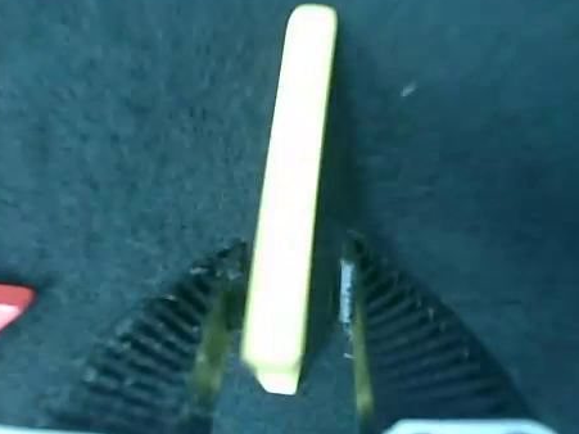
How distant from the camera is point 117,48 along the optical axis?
0.11 m

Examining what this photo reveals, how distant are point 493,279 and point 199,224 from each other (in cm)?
7.0

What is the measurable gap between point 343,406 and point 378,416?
7.4 centimetres

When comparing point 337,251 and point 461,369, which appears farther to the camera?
point 337,251

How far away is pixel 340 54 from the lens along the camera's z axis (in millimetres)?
115

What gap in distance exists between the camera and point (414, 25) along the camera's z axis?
0.11m

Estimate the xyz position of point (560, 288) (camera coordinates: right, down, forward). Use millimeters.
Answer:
(64, 17, 140)

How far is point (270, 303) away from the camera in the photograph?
106 millimetres

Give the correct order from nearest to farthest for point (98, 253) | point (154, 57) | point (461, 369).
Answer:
point (461, 369)
point (154, 57)
point (98, 253)

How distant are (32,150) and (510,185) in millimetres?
104

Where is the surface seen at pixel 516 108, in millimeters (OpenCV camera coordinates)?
(47, -23, 120)

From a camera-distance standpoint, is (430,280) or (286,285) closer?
(286,285)

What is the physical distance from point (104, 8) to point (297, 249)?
0.06 m

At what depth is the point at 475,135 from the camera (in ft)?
0.40

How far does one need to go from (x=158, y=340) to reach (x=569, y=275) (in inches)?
3.79

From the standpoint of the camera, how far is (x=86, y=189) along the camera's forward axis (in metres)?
0.13

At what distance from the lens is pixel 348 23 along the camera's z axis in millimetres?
112

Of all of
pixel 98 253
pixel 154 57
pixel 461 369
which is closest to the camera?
pixel 461 369

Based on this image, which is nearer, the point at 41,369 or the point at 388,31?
the point at 388,31

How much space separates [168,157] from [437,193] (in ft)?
0.20

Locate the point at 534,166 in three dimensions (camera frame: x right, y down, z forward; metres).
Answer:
(0.053, -0.011, 0.126)

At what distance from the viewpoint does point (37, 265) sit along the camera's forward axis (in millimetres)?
137

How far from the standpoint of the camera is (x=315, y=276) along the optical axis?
139 millimetres
